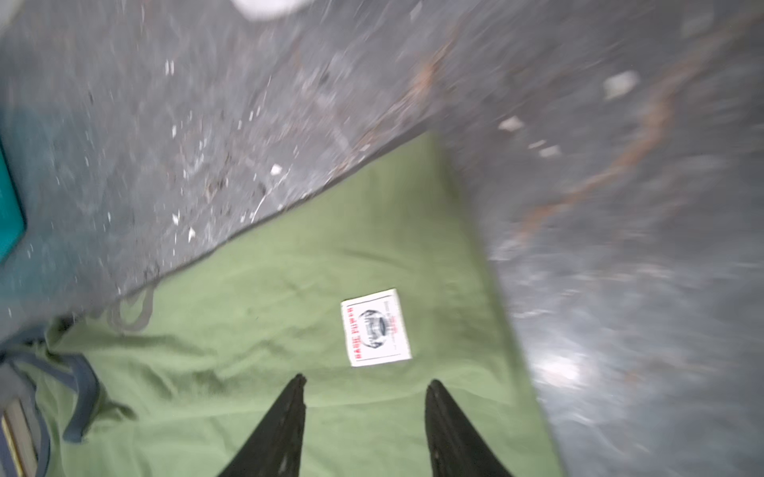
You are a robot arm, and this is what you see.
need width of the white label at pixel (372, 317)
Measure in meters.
0.042 m
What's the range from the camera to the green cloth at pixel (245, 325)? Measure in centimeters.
22.4 cm
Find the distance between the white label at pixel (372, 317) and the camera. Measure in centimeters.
18.0 cm
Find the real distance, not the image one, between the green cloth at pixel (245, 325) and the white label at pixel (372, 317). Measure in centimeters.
11.5 cm
